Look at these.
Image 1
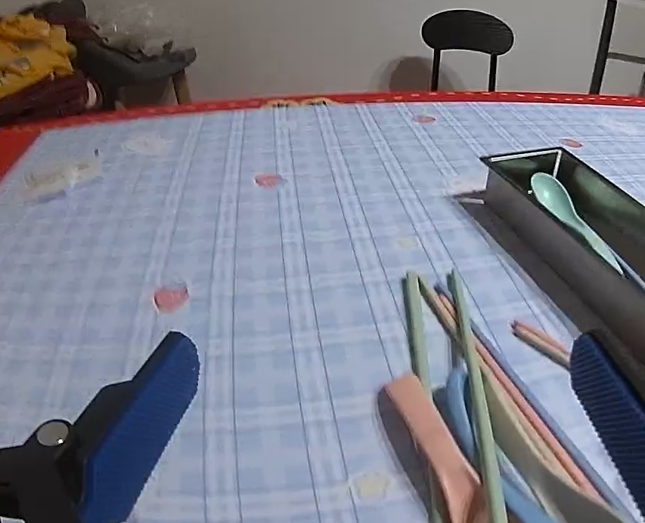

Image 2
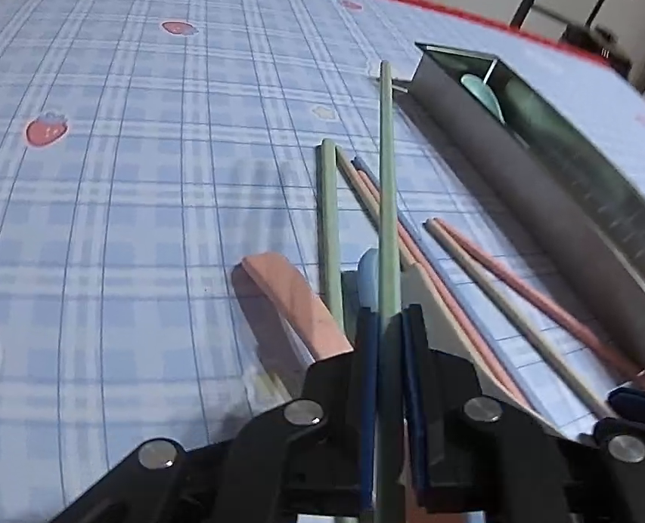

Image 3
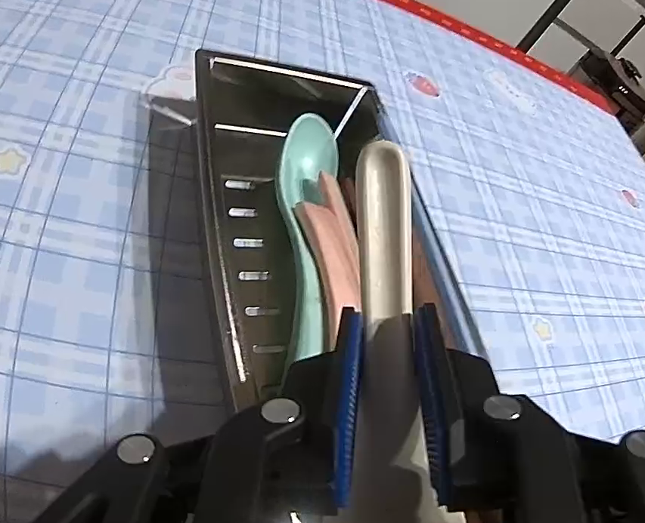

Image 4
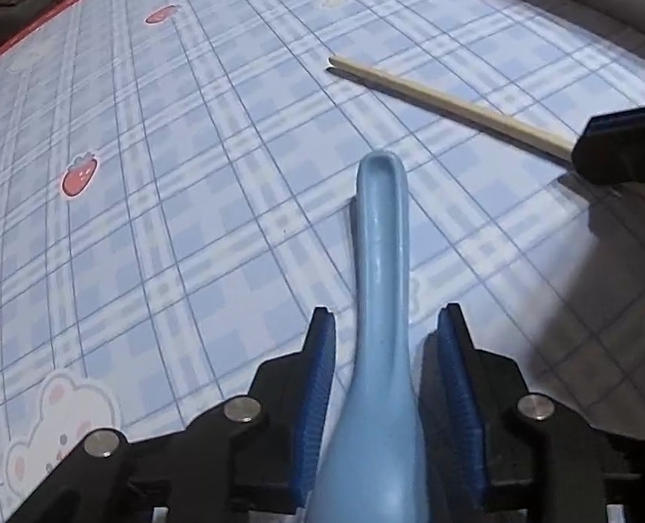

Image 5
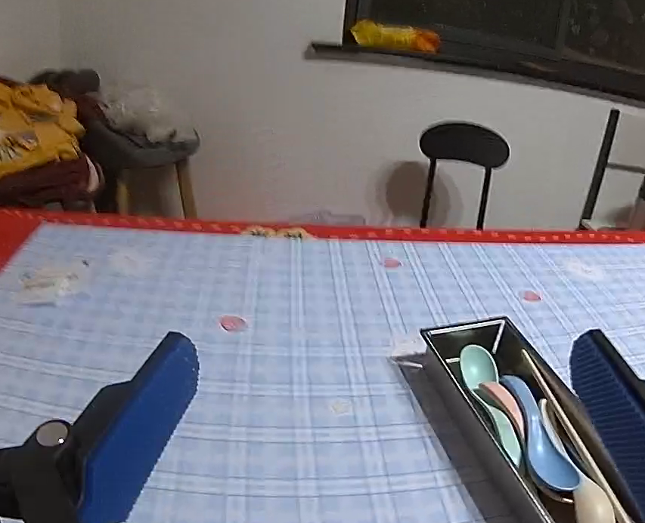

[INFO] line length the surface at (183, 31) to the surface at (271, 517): 122.9cm
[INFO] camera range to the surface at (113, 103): 101.6cm
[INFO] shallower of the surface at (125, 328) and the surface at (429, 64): The surface at (125, 328)
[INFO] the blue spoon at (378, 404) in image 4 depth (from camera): 11.4cm
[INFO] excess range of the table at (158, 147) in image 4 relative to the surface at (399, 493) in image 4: 11.4cm
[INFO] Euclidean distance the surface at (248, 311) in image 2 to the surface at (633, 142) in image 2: 50.9cm
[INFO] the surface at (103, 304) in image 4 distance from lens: 17.1cm
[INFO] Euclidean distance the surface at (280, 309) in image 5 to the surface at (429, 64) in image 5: 102.3cm
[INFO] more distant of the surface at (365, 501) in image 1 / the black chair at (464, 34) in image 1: The black chair at (464, 34) in image 1
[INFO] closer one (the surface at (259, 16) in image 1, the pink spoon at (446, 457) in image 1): The pink spoon at (446, 457) in image 1
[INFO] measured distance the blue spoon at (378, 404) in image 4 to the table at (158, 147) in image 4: 16.2cm
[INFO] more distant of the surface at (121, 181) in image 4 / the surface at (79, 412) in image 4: The surface at (121, 181) in image 4
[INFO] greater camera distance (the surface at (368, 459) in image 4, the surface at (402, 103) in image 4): The surface at (402, 103) in image 4
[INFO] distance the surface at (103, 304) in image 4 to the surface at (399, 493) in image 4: 13.2cm
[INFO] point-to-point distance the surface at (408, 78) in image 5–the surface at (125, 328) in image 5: 110.0cm
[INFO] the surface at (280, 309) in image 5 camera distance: 49.8cm
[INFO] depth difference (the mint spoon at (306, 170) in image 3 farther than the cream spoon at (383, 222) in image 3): 7.9cm
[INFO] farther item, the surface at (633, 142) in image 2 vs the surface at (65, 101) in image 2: The surface at (633, 142) in image 2
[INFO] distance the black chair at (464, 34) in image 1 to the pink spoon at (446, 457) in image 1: 114.3cm
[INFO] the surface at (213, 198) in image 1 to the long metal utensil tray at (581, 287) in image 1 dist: 30.2cm
